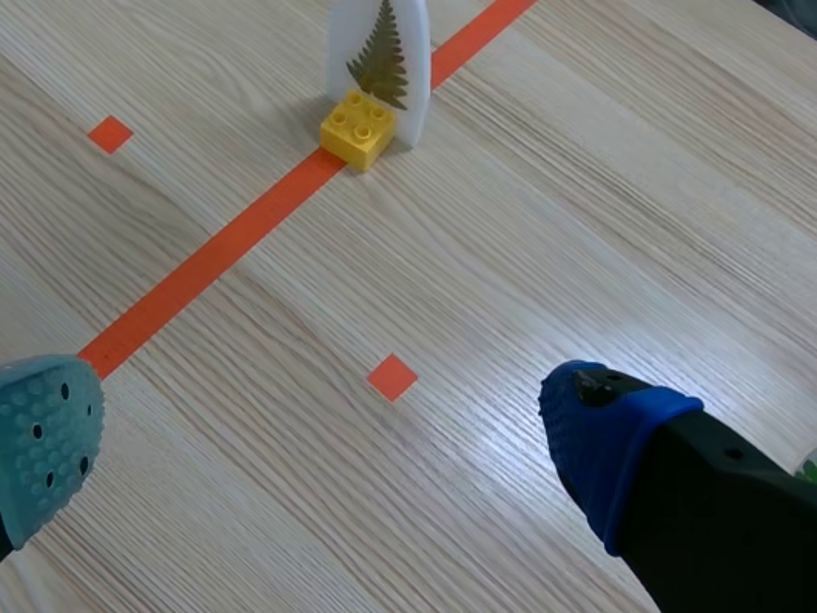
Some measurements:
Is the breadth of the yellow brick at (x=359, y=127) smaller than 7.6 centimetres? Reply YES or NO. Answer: YES.
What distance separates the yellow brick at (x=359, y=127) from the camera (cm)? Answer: Roughly 33.5 centimetres.
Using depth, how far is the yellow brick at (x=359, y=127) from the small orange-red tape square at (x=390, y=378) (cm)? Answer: Roughly 14.2 centimetres.
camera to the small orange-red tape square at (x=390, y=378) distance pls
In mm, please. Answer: Roughly 314 millimetres.
